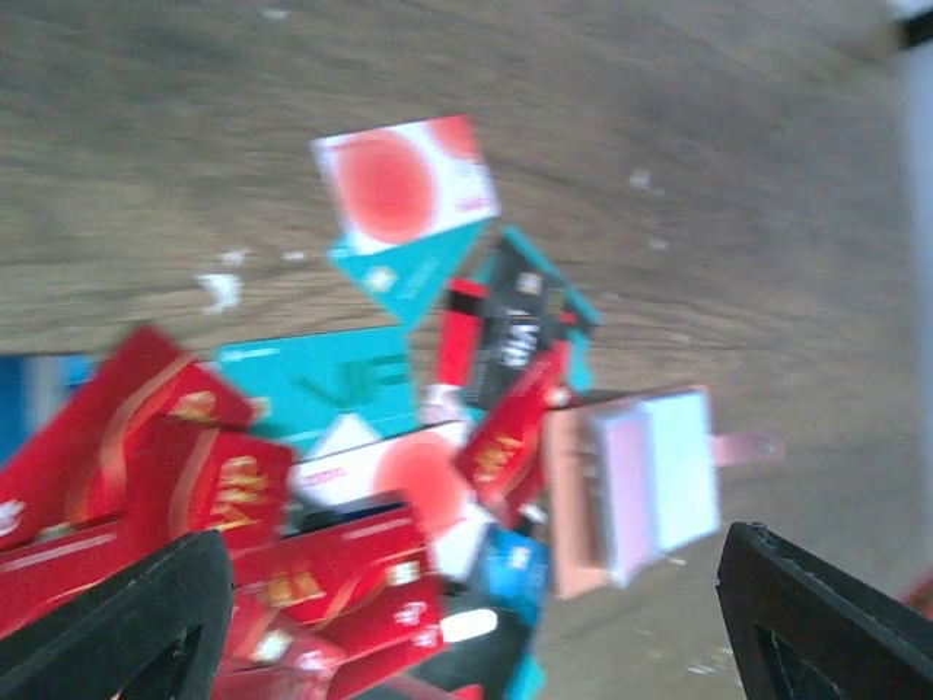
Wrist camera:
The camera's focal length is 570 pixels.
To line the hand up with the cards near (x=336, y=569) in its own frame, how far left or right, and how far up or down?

The gripper should go 5.7 cm left and 10.6 cm down.

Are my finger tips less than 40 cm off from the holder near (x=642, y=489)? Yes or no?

yes

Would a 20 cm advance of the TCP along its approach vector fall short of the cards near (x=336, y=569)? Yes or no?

no

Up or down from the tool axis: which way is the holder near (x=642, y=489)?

The gripper should go down.

